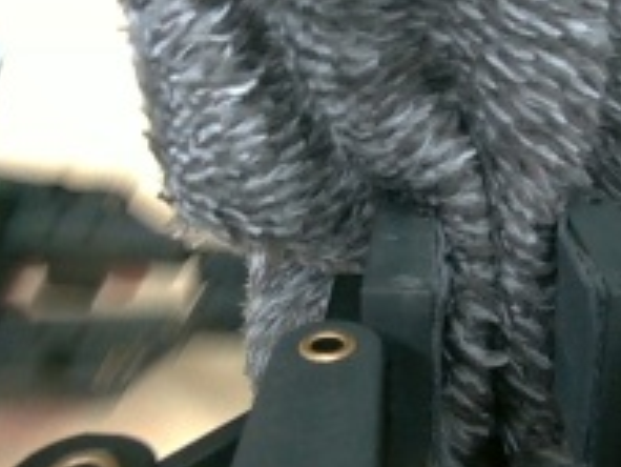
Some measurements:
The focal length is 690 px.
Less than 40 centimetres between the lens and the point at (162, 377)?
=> Yes.
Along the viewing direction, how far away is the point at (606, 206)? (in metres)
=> 0.085 metres.
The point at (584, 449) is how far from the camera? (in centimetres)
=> 7.6 centimetres.
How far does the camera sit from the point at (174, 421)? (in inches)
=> 10.2 inches.
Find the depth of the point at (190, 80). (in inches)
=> 3.4 inches.
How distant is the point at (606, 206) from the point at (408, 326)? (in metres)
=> 0.032 metres.
